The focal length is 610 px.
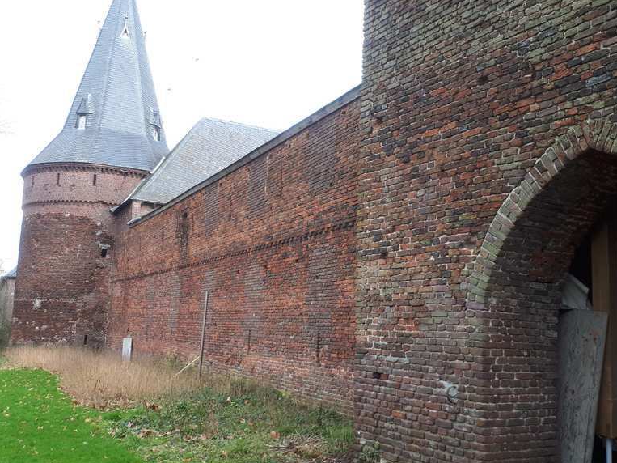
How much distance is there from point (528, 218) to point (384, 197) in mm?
1906

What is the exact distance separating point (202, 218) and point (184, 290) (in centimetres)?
240

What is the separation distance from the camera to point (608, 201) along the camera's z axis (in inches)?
225

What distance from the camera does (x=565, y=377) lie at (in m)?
6.10

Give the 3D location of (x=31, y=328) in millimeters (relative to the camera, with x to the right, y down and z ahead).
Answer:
(-12415, 4325, 27243)

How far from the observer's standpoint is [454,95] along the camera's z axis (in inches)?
248

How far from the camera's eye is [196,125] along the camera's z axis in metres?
29.3

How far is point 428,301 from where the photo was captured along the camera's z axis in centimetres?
628

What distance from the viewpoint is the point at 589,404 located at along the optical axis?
5869mm

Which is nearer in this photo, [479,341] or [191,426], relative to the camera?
[479,341]

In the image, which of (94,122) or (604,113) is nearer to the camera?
(604,113)

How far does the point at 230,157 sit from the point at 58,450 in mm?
22047

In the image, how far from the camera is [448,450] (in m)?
5.78

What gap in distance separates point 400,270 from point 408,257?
0.18 meters

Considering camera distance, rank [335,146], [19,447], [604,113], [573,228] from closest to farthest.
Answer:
[604,113], [573,228], [19,447], [335,146]

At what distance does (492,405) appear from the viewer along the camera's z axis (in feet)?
18.4

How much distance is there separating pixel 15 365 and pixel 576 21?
833 inches

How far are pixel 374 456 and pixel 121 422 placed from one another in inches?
190

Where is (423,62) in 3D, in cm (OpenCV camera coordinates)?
(127, -187, 675)

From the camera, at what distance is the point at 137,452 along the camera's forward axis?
7.93 metres

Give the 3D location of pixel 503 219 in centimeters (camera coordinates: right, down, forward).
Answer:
(179, -11, 560)

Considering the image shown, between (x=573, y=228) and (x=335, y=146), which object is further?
(x=335, y=146)

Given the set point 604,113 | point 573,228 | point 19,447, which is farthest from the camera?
point 19,447
